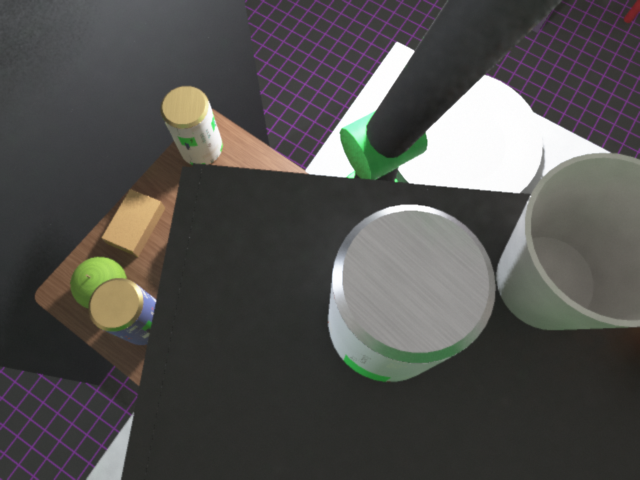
depth from camera for the cup at (x=577, y=247)
In centimeters, please. Round it. Just the number.
36
Give me the depth of the box at (x=133, y=222). In centimeters, please. Round it. Just the number.
80
I'd like the distance from the camera to the spot at pixel (x=129, y=201). In centimeters, please. Round it. Just the number.
81
Tell me how far into the scene the can at (x=192, y=125) sits, measured from the camera. In centimeters, please. Round it. Just the number.
75
How far from the camera would you say the spot at pixel (x=94, y=402) is (centimeters)? Round it. Just the number.
149
Work out whether the spot at pixel (x=637, y=249) or the spot at pixel (x=70, y=337) is the more distant one.
spot at pixel (x=70, y=337)
